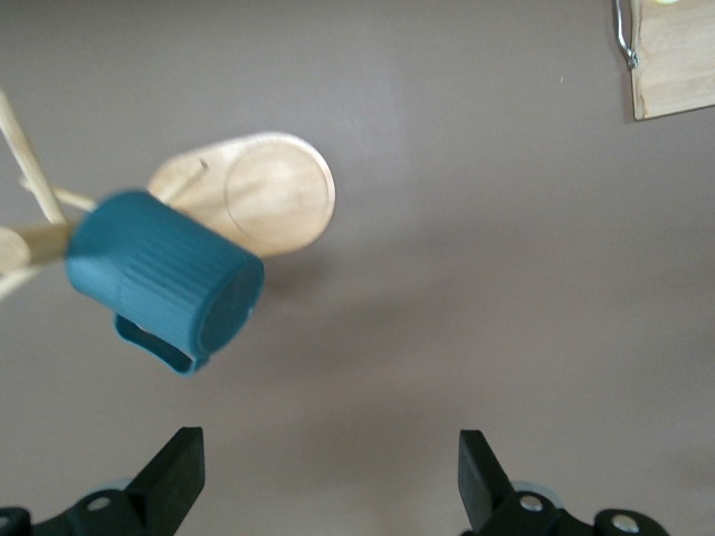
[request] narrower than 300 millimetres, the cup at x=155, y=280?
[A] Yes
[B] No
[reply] [A]
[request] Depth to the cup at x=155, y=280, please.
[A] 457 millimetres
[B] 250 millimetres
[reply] [B]
